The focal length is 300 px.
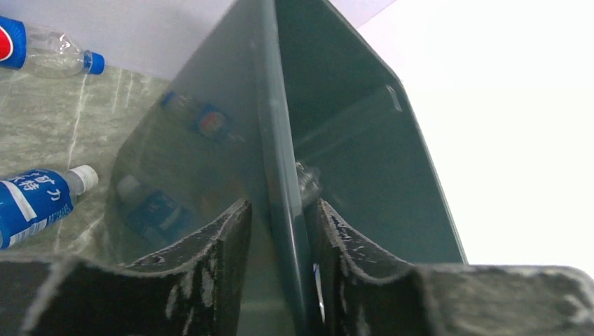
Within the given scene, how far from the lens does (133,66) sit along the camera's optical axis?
0.503m

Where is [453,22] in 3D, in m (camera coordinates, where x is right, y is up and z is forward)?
(0.269, 0.252, 0.511)

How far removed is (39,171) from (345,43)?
35.8 cm

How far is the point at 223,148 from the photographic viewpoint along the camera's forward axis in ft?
0.629

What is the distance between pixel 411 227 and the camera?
0.348 meters

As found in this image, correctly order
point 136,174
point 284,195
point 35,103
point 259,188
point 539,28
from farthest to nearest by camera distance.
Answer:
point 539,28
point 35,103
point 136,174
point 259,188
point 284,195

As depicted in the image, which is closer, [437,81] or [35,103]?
[35,103]

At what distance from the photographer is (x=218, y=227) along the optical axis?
10.4cm

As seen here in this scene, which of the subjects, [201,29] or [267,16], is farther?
[201,29]

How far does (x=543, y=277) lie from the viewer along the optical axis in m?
0.033

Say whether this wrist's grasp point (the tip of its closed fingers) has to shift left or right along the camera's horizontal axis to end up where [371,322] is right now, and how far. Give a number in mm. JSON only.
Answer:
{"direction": "right", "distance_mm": 20}

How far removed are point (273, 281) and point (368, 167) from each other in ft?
0.939

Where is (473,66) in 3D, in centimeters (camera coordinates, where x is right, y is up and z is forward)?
(29.3, 17.1, 49.5)

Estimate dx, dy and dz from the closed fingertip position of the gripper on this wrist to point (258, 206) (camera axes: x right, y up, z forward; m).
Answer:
(-0.013, -0.001, 0.006)

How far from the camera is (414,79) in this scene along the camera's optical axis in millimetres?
549

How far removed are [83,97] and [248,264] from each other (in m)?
0.424

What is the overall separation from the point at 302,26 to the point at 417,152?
194 mm

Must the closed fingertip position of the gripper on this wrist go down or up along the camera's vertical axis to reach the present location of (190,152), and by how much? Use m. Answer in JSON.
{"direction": "up", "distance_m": 0.031}

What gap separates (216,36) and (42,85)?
32.3 cm

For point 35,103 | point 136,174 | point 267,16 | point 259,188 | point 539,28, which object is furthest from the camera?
point 539,28

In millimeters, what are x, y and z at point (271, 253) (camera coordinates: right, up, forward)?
(-12, -39, 141)

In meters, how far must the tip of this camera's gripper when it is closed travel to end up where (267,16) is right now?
0.114

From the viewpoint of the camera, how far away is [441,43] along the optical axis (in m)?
0.522

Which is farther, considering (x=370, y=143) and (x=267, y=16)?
(x=370, y=143)

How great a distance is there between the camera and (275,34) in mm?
177

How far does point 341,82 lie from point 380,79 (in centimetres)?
5.0

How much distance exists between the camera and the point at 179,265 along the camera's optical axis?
6.9cm
